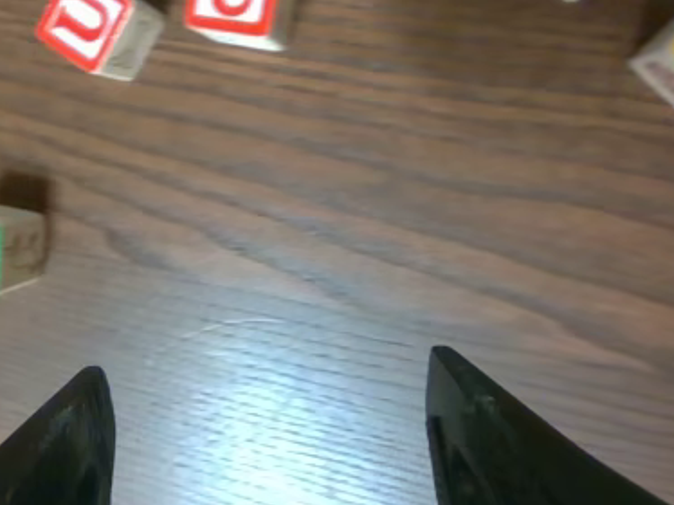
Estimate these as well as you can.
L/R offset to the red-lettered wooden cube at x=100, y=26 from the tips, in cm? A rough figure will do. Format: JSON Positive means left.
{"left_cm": 6}
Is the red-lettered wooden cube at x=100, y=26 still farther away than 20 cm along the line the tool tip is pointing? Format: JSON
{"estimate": false}
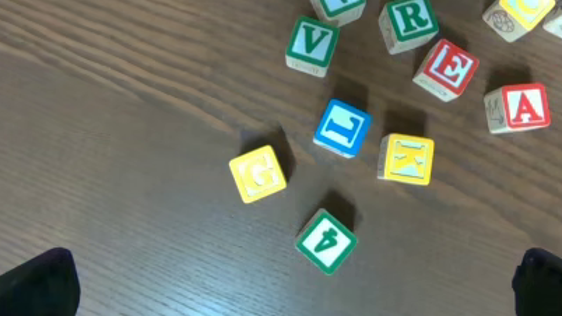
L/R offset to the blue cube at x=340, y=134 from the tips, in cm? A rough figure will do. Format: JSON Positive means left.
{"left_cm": -3}
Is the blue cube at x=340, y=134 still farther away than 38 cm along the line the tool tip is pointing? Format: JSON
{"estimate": false}
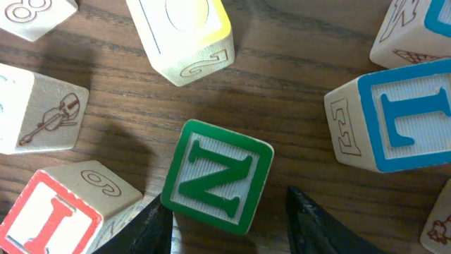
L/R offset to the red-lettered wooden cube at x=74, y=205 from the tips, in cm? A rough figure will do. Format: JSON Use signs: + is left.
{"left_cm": 5}
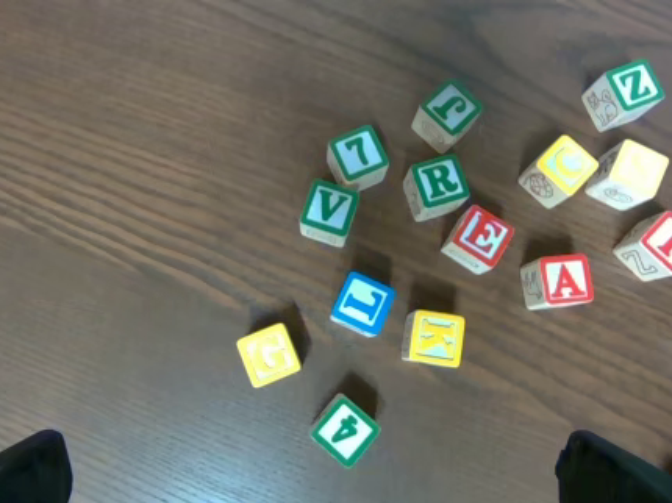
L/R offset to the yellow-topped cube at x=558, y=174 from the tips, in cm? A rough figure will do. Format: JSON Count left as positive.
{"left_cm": -15}
